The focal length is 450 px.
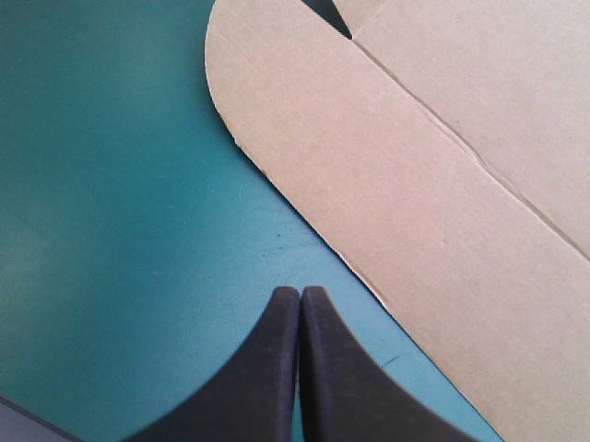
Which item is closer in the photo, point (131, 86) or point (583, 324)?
point (583, 324)

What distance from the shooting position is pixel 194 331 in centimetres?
25.5

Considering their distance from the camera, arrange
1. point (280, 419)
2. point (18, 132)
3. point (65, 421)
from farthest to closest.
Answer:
point (18, 132) > point (65, 421) > point (280, 419)

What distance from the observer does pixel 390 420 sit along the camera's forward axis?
65 mm

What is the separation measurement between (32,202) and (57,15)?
143 mm

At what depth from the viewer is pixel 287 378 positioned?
7.7cm

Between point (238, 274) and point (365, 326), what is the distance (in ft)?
0.257

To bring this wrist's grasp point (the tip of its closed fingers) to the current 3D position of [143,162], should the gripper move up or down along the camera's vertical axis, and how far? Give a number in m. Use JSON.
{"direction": "up", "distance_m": 0.056}

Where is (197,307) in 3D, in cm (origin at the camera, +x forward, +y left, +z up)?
(26.0, 5.5, -6.1)

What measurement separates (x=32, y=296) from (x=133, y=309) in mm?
58

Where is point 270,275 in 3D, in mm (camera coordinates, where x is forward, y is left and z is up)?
(267, 14, -45)

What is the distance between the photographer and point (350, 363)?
8.2cm

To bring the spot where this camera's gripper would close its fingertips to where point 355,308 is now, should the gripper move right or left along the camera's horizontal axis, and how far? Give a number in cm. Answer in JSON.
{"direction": "right", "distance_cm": 3.4}

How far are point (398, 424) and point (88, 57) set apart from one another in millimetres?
325

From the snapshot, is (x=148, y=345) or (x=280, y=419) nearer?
(x=280, y=419)

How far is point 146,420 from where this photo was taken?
0.786 feet

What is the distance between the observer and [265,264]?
0.269m

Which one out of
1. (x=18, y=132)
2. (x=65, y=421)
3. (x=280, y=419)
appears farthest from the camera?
(x=18, y=132)

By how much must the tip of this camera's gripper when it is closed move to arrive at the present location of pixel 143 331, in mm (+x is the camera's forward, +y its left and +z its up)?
(133, 85, -42)

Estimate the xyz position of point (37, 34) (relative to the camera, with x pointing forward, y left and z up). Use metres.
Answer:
(0.322, 0.180, 0.116)

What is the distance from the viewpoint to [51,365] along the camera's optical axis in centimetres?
24.8

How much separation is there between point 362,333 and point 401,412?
0.196 metres

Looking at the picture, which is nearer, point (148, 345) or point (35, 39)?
point (148, 345)

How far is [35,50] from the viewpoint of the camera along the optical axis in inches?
12.52

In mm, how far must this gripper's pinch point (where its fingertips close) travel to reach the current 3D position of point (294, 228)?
155

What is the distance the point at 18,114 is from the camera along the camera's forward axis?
30.0 cm
